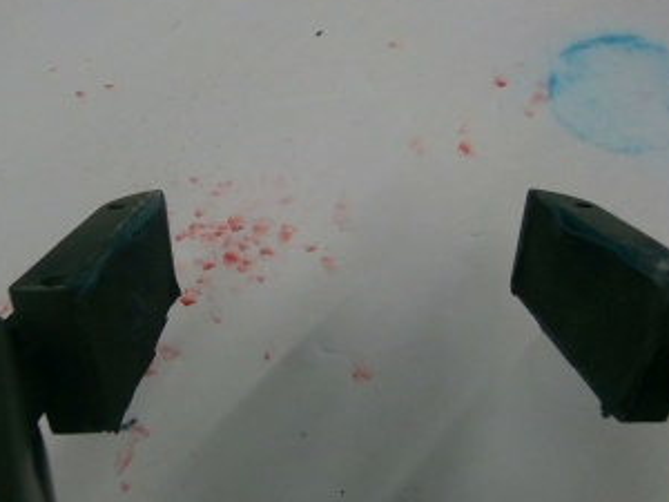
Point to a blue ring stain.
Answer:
(632, 92)

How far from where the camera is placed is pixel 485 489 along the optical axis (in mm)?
104

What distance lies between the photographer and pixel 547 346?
117 millimetres

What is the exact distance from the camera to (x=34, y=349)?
6.9cm

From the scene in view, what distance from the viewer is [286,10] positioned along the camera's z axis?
0.191 m

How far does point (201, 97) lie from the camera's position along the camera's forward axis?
17.4 centimetres

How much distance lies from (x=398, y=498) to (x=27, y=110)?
0.190 m

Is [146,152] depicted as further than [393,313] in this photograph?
Yes

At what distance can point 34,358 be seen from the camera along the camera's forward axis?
7.0cm

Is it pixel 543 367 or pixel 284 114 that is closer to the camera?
pixel 543 367

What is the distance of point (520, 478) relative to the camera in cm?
10.5

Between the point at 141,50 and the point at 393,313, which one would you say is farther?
the point at 141,50

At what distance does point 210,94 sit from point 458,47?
0.089 m

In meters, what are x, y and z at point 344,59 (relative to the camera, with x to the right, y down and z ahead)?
(0.003, -0.069, 0.173)

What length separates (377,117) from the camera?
0.518 ft

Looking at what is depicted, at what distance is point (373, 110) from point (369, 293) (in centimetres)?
6.5

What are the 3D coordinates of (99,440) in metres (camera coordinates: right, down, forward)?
(-0.060, 0.048, 0.119)

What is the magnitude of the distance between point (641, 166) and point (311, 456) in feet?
0.389
